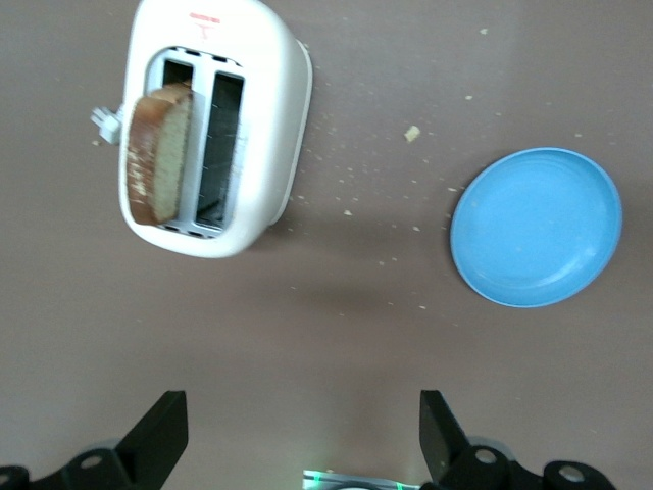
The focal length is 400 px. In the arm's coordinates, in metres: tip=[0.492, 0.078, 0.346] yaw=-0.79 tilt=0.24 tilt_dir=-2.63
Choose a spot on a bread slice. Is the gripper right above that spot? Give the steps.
Bread slice: pixel (159, 127)
Spot straight below the gripper: (339, 210)
Offset right in the image ≈ -0.114 m
Offset up in the image ≈ 0.108 m
Image right, in the arm's axes = (cos(yaw), sin(yaw)) = (cos(-0.79), sin(-0.79)) = (0.704, -0.710)
Image up, in the arm's axes = (-sin(yaw), cos(yaw)) = (0.710, 0.704)
Move = offset right × image right + offset up × image up = -0.114 × (0.704, -0.710) + 0.108 × (0.710, 0.704) = (-0.004, 0.157) m
New position = tip + move = (0.492, 0.078) + (-0.004, 0.157) = (0.488, 0.235) m
Length of the move = √((-0.004)² + 0.157²) = 0.157 m
Lined up (within 0.02 m)? 0.157 ≥ 0.02, so no
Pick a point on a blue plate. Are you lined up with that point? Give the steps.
Blue plate: pixel (536, 227)
Spot straight below the gripper: (339, 210)
Offset right in the image ≈ 0.245 m
Offset up in the image ≈ -0.023 m
Image right, in the arm's axes = (cos(yaw), sin(yaw)) = (cos(-0.79), sin(-0.79)) = (0.704, -0.710)
Image up, in the arm's axes = (-sin(yaw), cos(yaw)) = (0.710, 0.704)
Move = offset right × image right + offset up × image up = 0.245 × (0.704, -0.710) + (-0.023) × (0.710, 0.704) = (0.156, -0.190) m
New position = tip + move = (0.492, 0.078) + (0.156, -0.190) = (0.648, -0.112) m
Length of the move = √(0.156² + (-0.190)²) = 0.246 m
Lined up (within 0.02 m)? 0.246 ≥ 0.02, so no
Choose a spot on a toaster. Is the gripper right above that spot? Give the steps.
Toaster: pixel (246, 68)
Spot straight below the gripper: (339, 210)
Offset right in the image ≈ -0.065 m
Offset up in the image ≈ 0.149 m
Image right, in the arm's axes = (cos(yaw), sin(yaw)) = (cos(-0.79), sin(-0.79)) = (0.704, -0.710)
Image up, in the arm's axes = (-sin(yaw), cos(yaw)) = (0.710, 0.704)
Move = offset right × image right + offset up × image up = -0.065 × (0.704, -0.710) + 0.149 × (0.710, 0.704) = (0.060, 0.151) m
New position = tip + move = (0.492, 0.078) + (0.060, 0.151) = (0.552, 0.229) m
Length of the move = √(0.060² + 0.151²) = 0.162 m
Lined up (within 0.02 m)? 0.162 ≥ 0.02, so no
